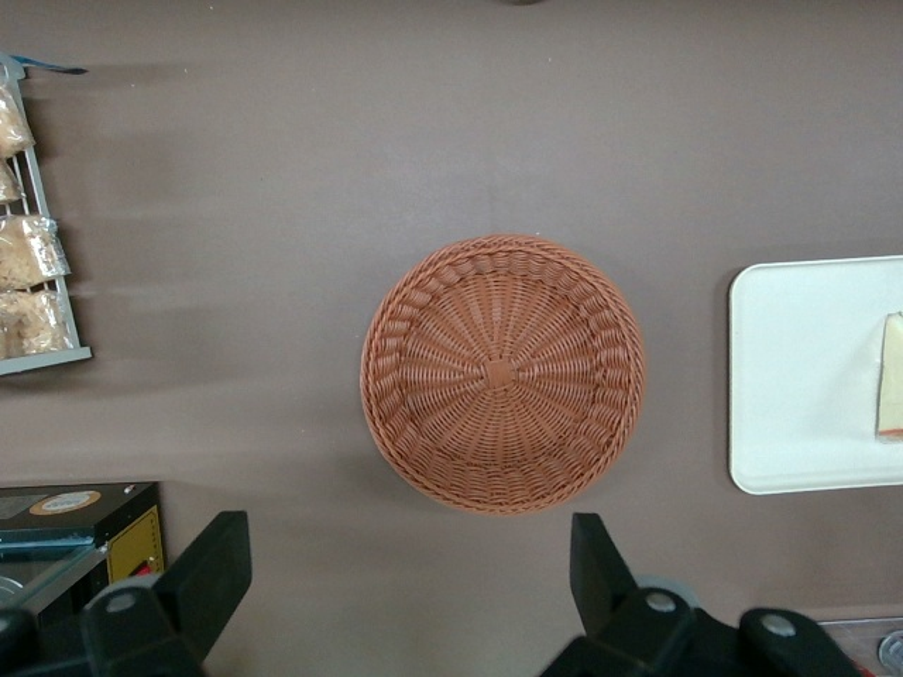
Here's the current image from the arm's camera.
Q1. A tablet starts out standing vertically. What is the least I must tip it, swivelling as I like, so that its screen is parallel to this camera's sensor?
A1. 84°.

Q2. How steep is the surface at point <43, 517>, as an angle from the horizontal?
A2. 90°.

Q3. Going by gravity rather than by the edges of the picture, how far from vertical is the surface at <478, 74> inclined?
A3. 90°.

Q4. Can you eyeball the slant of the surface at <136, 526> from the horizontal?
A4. 86°.

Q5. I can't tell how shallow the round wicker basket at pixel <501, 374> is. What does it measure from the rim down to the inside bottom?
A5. 43 mm.

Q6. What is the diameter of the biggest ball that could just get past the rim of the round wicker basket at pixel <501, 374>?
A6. 273 mm.

